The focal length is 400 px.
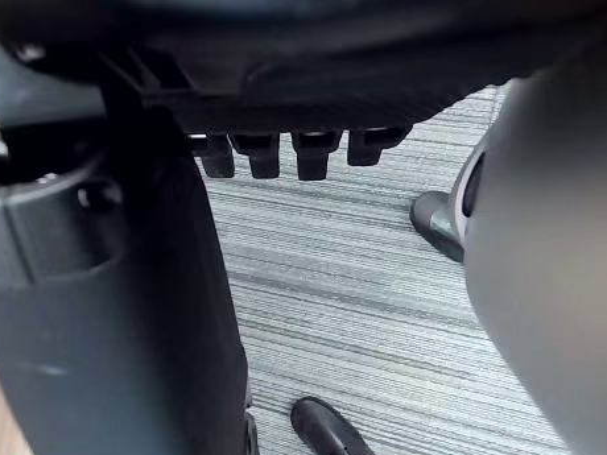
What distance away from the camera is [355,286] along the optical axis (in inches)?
23.10

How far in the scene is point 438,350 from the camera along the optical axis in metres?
0.569

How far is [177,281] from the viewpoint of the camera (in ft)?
0.194

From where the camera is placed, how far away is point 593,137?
8.1 centimetres

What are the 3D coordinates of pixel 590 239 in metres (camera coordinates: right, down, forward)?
(0.056, 0.002, 0.084)

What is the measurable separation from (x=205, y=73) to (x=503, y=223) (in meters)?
0.082

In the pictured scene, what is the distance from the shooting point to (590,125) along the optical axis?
3.18 inches

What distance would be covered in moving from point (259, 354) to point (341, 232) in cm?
22.3

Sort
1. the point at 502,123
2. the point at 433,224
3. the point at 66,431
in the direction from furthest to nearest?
1. the point at 433,224
2. the point at 502,123
3. the point at 66,431

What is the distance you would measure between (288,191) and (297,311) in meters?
0.182

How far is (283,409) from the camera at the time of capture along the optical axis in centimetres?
59.5

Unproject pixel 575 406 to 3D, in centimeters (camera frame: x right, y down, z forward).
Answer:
(6.1, 4.0, 9.4)

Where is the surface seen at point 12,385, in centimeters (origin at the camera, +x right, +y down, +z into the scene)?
(-4.1, 2.2, 5.2)

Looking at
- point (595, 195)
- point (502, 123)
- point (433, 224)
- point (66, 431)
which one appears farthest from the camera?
point (433, 224)

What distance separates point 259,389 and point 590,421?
56.4 cm

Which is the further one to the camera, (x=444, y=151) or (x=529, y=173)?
(x=444, y=151)

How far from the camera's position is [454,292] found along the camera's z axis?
570 millimetres

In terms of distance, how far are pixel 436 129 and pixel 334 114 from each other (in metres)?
0.548

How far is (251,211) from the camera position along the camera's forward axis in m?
0.611

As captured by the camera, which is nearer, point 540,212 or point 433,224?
point 540,212

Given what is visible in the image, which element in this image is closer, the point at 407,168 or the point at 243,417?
the point at 243,417

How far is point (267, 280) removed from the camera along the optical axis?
0.604 m

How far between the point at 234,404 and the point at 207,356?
18 mm
